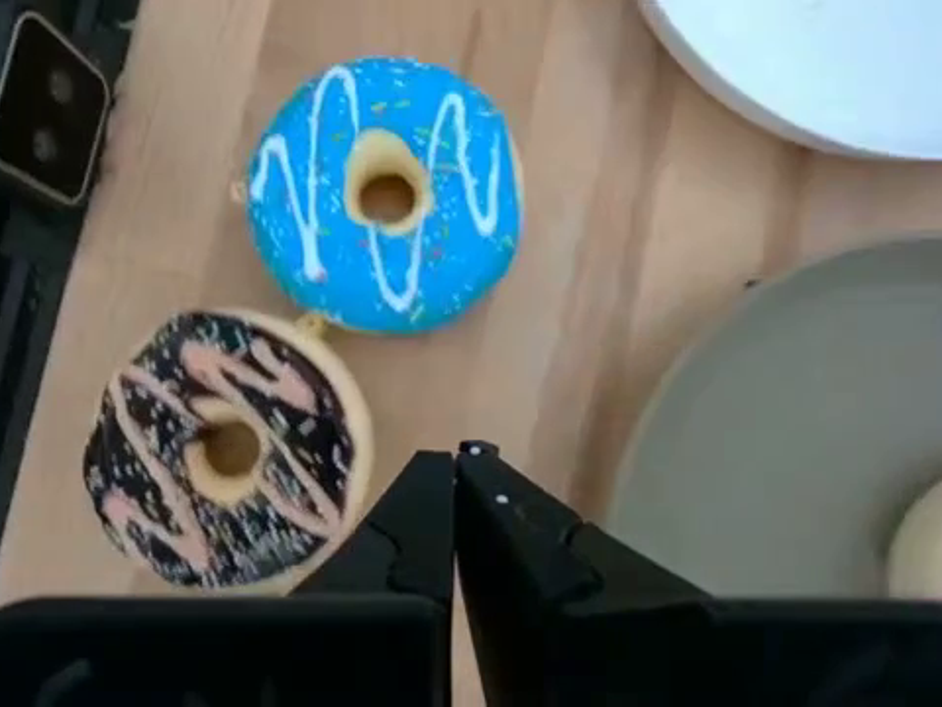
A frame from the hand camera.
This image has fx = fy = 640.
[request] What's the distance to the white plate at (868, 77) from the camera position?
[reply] approximately 19.2 cm
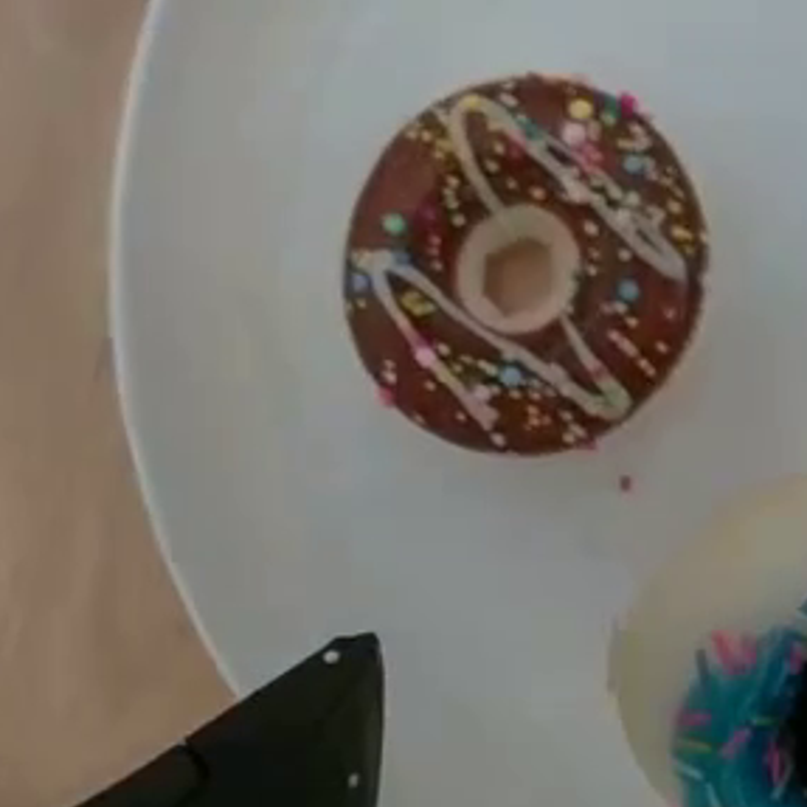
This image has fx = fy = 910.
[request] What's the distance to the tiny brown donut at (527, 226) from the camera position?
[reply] approximately 11.2 cm
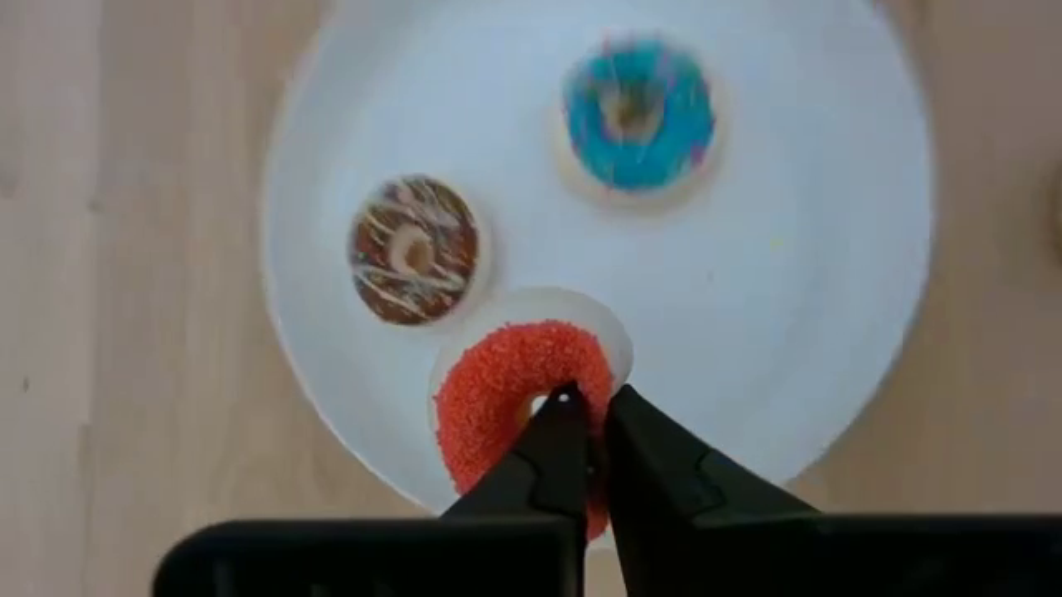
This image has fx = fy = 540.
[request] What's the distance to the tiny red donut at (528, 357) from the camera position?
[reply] approximately 10.0 cm
